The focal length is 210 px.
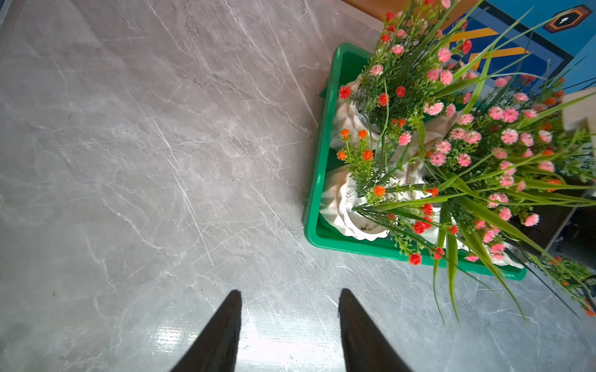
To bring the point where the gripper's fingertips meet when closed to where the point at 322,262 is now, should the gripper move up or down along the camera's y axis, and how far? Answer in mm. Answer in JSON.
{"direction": "down", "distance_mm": 58}

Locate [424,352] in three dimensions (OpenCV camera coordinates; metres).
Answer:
(0.215, 0.258, 0.339)

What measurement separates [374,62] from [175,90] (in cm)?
24.1

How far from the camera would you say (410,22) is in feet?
0.633

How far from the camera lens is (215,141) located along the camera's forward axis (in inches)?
11.00

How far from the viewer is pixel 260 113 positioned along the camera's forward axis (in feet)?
0.979

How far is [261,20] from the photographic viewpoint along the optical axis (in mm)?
310

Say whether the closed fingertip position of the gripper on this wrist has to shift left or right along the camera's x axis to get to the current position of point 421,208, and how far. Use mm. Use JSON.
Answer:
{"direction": "right", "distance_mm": 103}

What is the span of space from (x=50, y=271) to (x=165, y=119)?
0.196 meters

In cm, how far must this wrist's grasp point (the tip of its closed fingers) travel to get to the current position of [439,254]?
13.9

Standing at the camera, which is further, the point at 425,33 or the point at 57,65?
the point at 57,65

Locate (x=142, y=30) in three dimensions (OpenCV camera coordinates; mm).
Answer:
(-190, -182, 267)

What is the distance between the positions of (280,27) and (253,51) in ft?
0.193

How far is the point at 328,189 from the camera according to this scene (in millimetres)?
256

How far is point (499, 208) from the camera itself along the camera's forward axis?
7.07 inches

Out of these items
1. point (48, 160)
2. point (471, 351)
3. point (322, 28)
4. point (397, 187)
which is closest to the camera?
point (397, 187)

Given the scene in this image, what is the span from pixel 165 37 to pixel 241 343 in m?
0.384

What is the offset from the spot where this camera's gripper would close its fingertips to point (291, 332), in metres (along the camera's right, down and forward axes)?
(-0.001, 0.142, 0.190)

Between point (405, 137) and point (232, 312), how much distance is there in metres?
0.177

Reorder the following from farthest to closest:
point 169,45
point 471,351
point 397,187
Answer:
point 471,351, point 169,45, point 397,187

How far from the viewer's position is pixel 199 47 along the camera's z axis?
0.929 ft

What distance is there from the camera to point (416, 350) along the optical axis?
13.20 inches

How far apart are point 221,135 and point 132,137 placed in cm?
10.3

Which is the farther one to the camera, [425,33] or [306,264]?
[306,264]

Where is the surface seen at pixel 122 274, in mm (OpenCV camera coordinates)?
(-195, 99, 241)

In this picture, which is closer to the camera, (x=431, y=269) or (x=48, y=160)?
(x=48, y=160)

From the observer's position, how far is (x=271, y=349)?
0.277 metres
